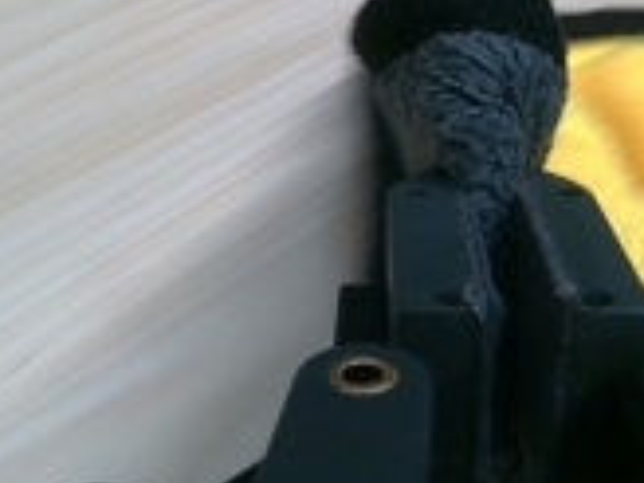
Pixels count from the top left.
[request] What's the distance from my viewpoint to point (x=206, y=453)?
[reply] The camera is 19.2 centimeters from point (x=206, y=453).
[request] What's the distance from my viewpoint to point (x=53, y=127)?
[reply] The camera is 24.7 centimeters from point (x=53, y=127).
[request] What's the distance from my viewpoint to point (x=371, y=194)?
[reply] The camera is 24.5 centimeters from point (x=371, y=194).
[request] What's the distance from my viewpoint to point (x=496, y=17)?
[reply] The camera is 17.0 centimeters from point (x=496, y=17).
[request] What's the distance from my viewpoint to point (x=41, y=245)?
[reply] The camera is 22.1 centimeters from point (x=41, y=245).
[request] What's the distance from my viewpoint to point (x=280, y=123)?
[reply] The camera is 25.9 centimeters from point (x=280, y=123).
